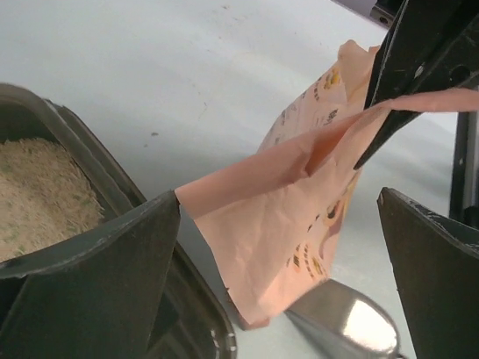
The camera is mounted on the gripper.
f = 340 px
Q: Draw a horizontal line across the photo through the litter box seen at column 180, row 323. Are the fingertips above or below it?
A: The fingertips appear above the litter box seen at column 180, row 323 in the photo.
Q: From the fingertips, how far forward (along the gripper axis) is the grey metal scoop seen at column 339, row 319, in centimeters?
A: 1.1 cm.
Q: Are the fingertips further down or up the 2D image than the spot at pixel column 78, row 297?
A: In the 2D image, the fingertips appear further up.
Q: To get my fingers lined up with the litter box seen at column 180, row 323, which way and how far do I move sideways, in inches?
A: It comes to 3.2 in to the left.
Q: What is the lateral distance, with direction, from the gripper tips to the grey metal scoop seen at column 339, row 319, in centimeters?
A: It's 6.2 cm to the right.
